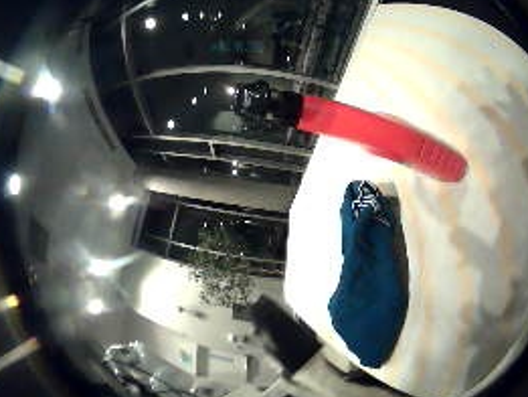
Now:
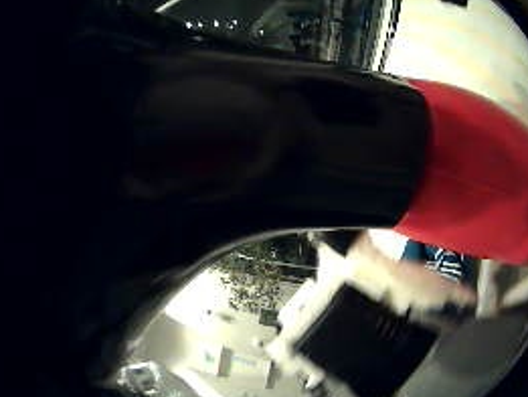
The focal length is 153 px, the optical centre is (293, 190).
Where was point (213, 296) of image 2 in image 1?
[184, 290]
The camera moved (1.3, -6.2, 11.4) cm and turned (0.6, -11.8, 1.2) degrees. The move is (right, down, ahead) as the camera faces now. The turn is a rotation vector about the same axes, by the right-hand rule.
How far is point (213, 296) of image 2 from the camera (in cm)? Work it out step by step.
Match in image 1: (184, 290)
Lens distortion: too large to triangulate
Depth by eye ≈ 266.4 cm
